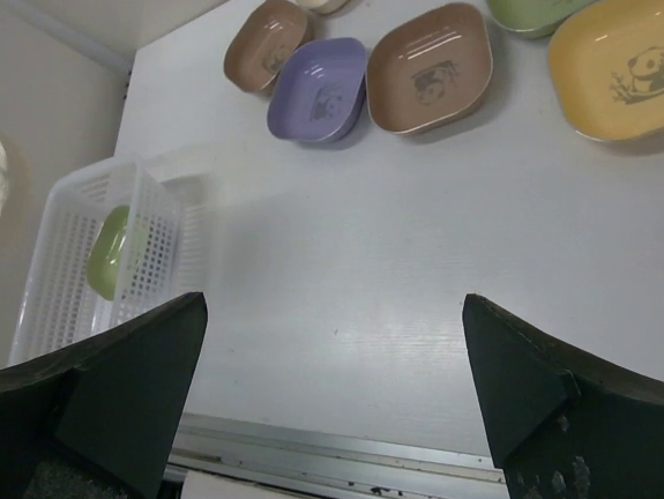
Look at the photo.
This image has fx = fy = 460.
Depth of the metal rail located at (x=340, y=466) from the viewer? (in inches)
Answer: 19 inches
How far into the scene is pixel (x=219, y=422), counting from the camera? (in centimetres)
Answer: 57 centimetres
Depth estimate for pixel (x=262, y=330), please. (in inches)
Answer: 22 inches
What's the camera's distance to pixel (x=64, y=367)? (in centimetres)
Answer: 9 centimetres
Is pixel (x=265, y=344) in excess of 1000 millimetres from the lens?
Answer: no
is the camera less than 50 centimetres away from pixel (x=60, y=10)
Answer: no
